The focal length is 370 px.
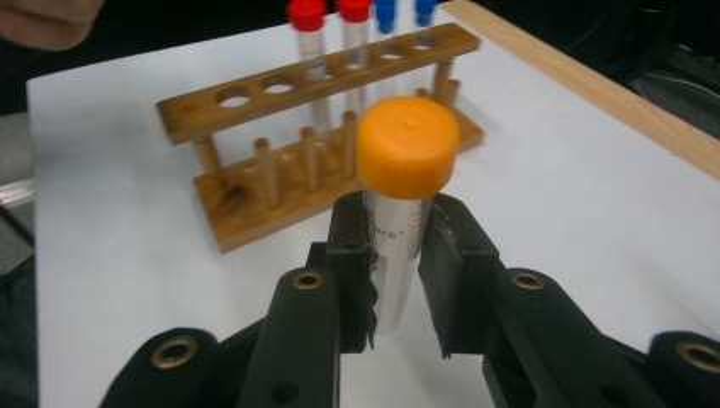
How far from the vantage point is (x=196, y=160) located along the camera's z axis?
31.5cm

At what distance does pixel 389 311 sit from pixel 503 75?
382mm

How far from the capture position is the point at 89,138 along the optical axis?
330 mm

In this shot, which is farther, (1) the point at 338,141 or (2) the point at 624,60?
(2) the point at 624,60

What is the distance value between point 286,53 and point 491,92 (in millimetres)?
238

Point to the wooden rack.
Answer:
[323,145]

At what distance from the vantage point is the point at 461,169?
0.316m

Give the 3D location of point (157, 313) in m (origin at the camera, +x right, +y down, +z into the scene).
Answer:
(-0.126, 0.068, 0.228)

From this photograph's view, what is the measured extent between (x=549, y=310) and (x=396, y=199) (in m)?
0.032

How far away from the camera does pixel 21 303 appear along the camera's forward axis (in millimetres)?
282

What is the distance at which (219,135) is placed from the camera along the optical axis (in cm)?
33.7

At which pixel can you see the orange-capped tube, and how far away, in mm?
(399, 230), 78 mm

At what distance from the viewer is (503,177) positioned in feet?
1.023

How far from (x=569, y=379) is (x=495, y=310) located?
0.024 meters

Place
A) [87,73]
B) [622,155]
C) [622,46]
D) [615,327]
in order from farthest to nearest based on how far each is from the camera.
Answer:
[622,46]
[87,73]
[622,155]
[615,327]

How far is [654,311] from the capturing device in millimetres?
237

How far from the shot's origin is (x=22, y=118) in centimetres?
132.1

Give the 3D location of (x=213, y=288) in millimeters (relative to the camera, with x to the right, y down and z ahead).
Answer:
(-95, 55, 240)

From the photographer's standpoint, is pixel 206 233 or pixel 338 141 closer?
pixel 206 233
